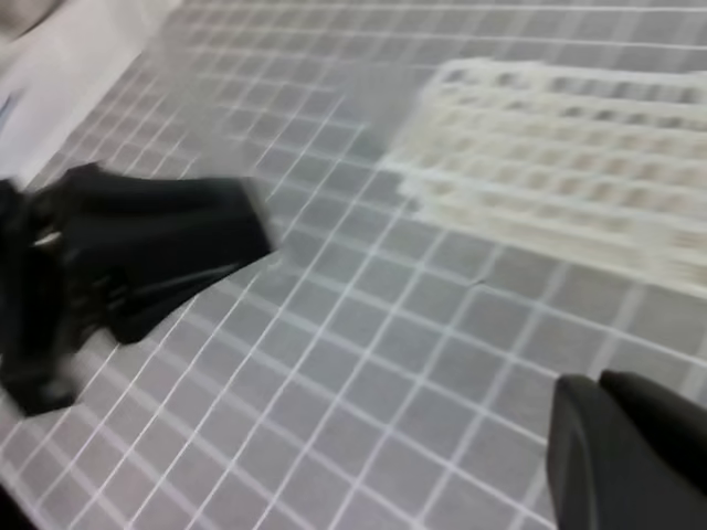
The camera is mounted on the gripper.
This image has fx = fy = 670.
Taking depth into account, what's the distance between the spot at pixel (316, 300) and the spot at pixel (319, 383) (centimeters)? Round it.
7cm.
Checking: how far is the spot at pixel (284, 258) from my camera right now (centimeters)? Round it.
56cm.
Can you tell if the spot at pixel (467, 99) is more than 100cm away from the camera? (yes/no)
No.
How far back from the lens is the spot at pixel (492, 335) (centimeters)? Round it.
43cm.
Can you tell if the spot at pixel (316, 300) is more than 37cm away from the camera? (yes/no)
Yes.
